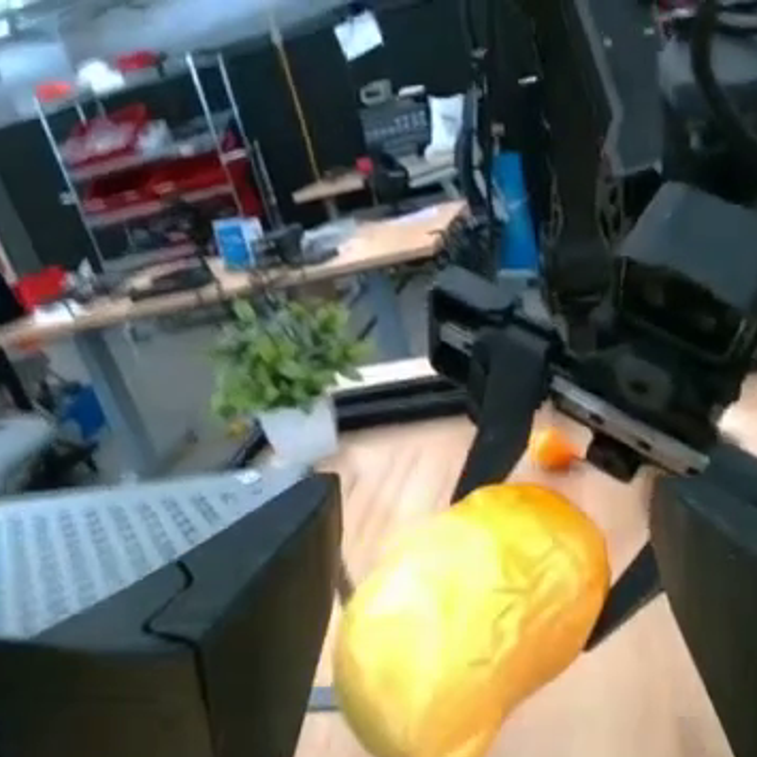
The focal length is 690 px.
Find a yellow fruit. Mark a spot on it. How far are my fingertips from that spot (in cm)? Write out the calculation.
Where the fingertips would meet: at (502, 512), depth ≈ 11.0 cm
Yellow fruit: at (472, 608), depth ≈ 17.8 cm
Forward = object depth - fingertip depth = 17.8 - 11.0 = 6.8 cm
Right of the fingertips ≈ -0.1 cm
Down from the fingertips ≈ 3.7 cm
Distance = √(forward² + right² + down²) = √(6.8² + (-0.1)² + 3.7²) = 7.7 cm
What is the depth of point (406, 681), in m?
0.169
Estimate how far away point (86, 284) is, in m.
2.547
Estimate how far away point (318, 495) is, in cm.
9.5
